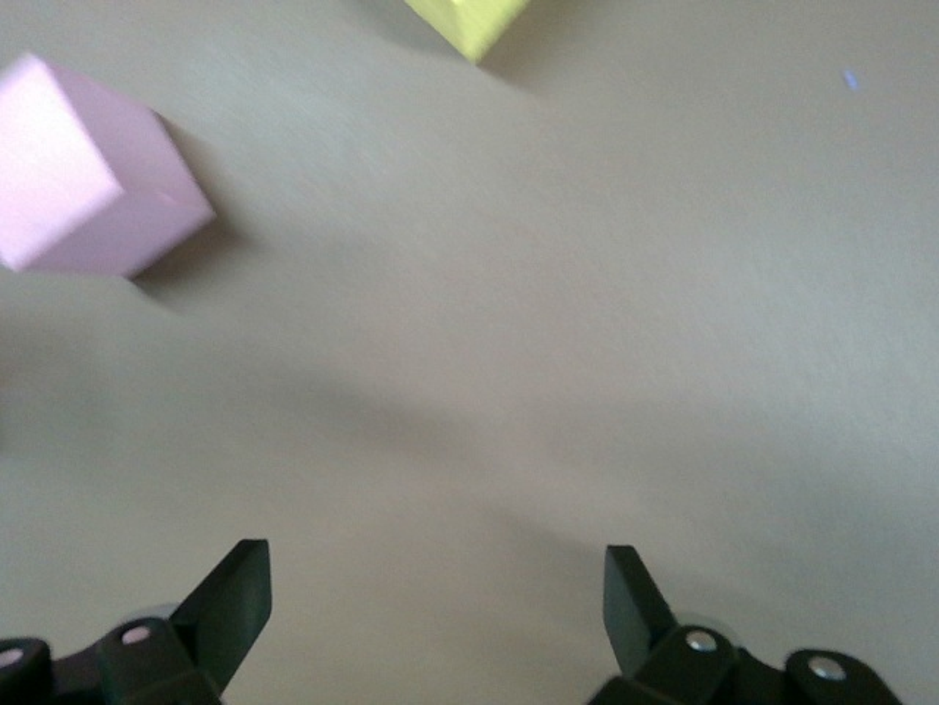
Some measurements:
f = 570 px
The approach-axis offset between the TCP and the yellow block seen at (471, 25) is 3 inches.
Compared with the fingertips, the pink block seen at (99, 191) sits off to the side by 5 inches left.
Lining up the fingers on the yellow block seen at (471, 25) means moving them 0 inches right and 8 inches up.
